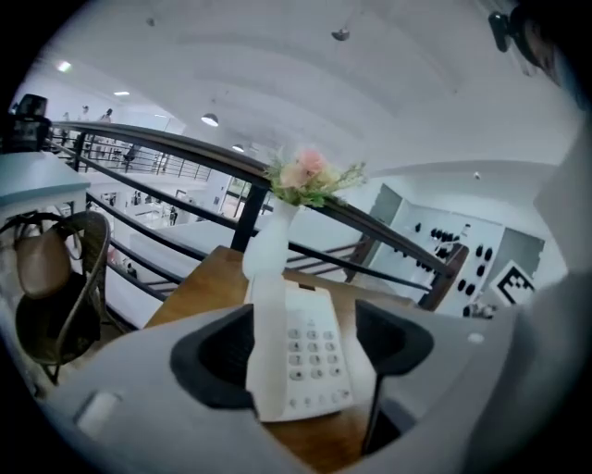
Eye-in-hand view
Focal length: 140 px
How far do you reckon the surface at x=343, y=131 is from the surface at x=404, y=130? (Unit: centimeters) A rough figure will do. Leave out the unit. 146
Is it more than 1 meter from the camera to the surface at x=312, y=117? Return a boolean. True
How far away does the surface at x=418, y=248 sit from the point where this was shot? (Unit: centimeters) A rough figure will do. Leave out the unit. 67
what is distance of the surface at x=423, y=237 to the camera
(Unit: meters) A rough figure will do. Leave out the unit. 3.23
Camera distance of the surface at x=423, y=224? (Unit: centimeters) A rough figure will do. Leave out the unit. 331
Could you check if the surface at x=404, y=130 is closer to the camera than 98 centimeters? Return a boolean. False
